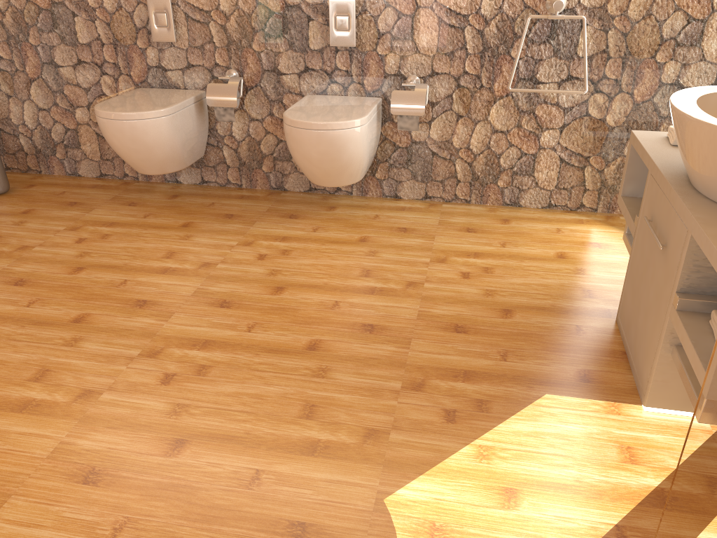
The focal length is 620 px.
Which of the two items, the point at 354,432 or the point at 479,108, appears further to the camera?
the point at 479,108

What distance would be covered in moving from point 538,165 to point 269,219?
1285 millimetres

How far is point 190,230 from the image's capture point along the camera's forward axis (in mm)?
2806

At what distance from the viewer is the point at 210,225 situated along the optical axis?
9.39 ft

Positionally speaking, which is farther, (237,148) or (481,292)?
(237,148)

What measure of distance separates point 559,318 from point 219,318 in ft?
3.84

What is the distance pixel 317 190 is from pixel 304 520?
6.72ft

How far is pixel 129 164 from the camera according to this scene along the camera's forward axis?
9.55 feet

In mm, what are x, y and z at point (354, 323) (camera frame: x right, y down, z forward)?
(-13, 184, 2111)

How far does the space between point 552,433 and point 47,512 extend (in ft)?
4.07

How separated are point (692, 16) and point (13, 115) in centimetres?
332

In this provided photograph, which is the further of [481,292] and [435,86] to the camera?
[435,86]

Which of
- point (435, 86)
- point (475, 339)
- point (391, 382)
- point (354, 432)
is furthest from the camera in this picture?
point (435, 86)

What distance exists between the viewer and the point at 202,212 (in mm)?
2999

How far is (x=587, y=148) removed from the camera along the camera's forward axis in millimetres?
2826

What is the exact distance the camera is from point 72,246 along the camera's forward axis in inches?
105

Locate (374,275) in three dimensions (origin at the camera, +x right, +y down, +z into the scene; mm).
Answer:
(61, 26, 2417)

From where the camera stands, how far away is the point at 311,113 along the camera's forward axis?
263 centimetres

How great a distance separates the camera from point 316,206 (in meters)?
3.07

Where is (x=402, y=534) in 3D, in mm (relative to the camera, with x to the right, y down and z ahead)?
(95, 578, 1350)

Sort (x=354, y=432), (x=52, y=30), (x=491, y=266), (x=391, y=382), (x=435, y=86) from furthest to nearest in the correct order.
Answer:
(x=52, y=30)
(x=435, y=86)
(x=491, y=266)
(x=391, y=382)
(x=354, y=432)

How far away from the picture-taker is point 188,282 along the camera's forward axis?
2371mm

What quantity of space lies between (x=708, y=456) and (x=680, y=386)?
1.20 meters
